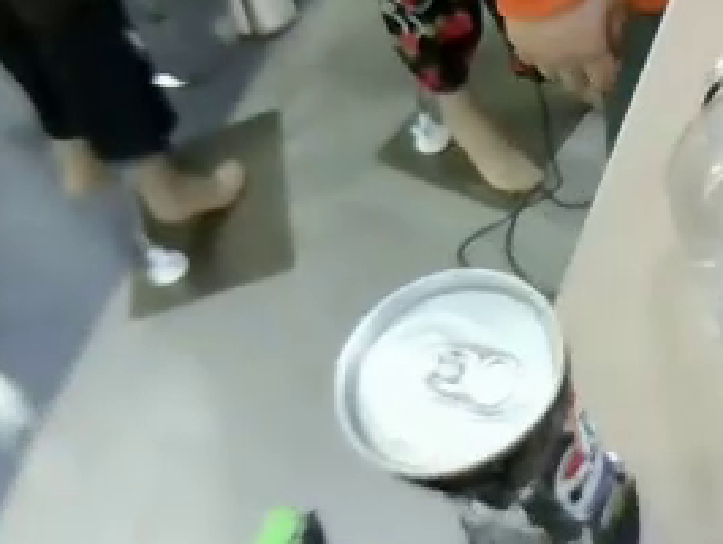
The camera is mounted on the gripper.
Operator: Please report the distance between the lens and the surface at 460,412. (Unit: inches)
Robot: 8.2
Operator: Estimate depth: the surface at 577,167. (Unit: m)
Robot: 1.524
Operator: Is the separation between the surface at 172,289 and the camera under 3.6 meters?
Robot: Yes
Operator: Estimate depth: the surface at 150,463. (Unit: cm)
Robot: 145.6
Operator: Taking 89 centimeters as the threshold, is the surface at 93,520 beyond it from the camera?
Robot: Yes
